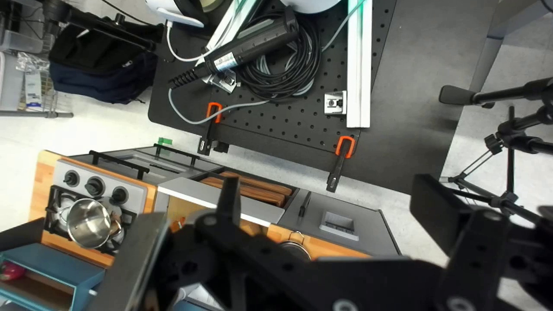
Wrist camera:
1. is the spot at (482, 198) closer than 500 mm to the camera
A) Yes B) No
B) No
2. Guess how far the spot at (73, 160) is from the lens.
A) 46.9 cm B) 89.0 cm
B) 89.0 cm
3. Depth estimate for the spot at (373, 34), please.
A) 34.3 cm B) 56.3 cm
B) 56.3 cm
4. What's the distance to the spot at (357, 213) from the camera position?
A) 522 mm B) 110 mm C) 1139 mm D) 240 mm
C) 1139 mm
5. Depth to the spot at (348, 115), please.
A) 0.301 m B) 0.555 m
B) 0.555 m
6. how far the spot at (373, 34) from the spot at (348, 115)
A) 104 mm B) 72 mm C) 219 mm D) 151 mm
D) 151 mm
